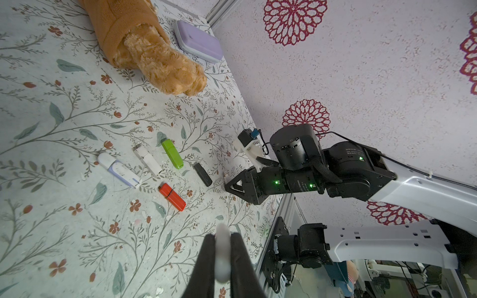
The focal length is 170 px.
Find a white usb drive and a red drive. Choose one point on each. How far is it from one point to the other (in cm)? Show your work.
White usb drive: at (141, 152), depth ≈ 28.6 cm
Red drive: at (166, 190), depth ≈ 29.8 cm
Gap in the image plane ≈ 7.5 cm
Depth gap = 29.8 − 28.6 = 1.2 cm
Straight-line distance = √(gap in the image plane² + depth gap²) = √(7.5² + 1.2²) = 7.6 cm
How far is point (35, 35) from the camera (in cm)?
23.0
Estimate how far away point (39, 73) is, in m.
0.222
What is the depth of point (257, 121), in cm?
76.7
